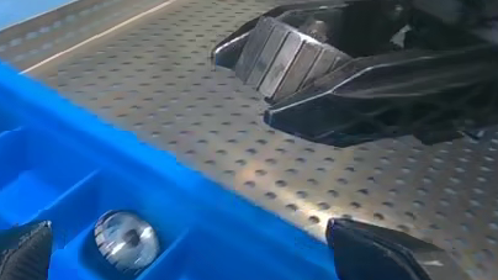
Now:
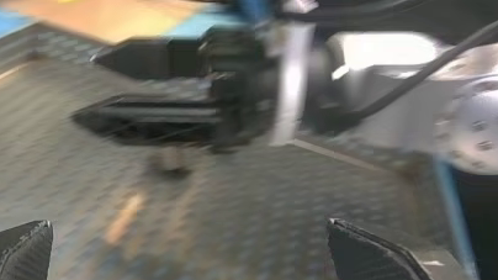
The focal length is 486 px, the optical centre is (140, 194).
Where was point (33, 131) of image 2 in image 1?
[233, 31]
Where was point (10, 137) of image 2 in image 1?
[213, 34]
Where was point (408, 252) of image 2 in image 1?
on the gripper
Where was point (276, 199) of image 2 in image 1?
hidden
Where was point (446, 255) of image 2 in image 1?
on the gripper
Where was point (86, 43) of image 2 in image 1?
out of view
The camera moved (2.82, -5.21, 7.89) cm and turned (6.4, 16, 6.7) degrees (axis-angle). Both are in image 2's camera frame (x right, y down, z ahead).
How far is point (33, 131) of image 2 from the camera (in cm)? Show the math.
Match in image 1: (233, 31)
Lens distortion: small
With the camera's turn undone = (233, 31) rotated by (-6.4, -16, -6.7) degrees = (80, 89)
Parallax in x = 80 − 33 = 47 px
Pixels from centre = 80 − 140 = -60 px
Depth = (focal length × move right − pixels from centre × move ahead) / parallax = (486 × 2.82 − (-60) × 7.89) / 47 = (1370.52 − (-473.4)) / 47 = 1843.92 / 47 = 39.2 cm
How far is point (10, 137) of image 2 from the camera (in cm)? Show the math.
Match in image 1: (213, 34)
Lens distortion: small
With the camera's turn undone = (213, 34) rotated by (-6.4, -16, -6.7) degrees = (61, 93)
Parallax in x = 61 − 10 = 51 px
Pixels from centre = 61 − 140 = -79 px
Depth = (focal length × move right − pixels from centre × move ahead) / parallax = (486 × 2.82 − (-79) × 7.89) / 51 = (1370.52 − (-623.31)) / 51 = 1993.83 / 51 = 39.1 cm
